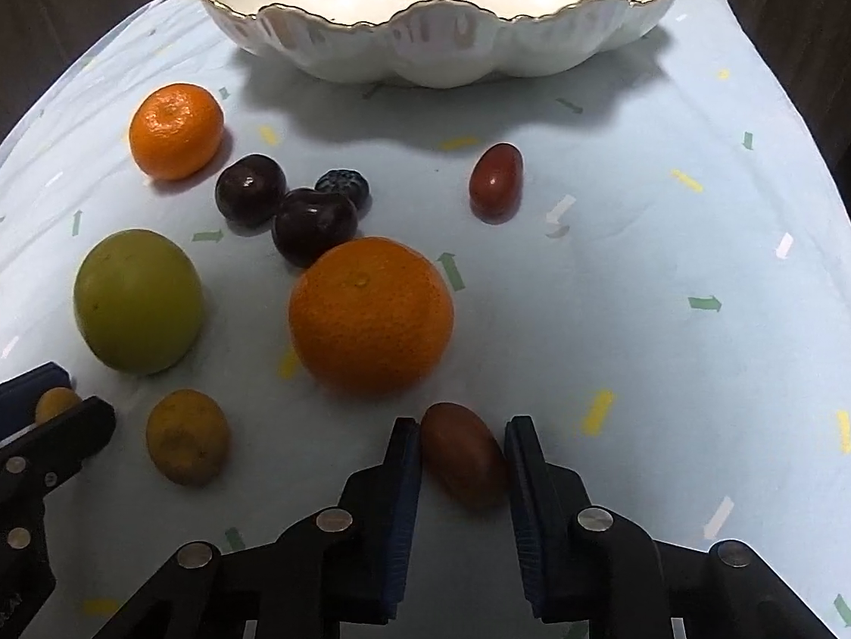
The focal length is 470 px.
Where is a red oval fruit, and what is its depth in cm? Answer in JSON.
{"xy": [494, 185], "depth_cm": 16.1}
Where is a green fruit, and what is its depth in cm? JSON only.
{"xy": [137, 291], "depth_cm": 11.4}
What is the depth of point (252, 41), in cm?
17.6
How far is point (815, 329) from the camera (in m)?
0.14
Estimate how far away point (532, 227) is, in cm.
16.6
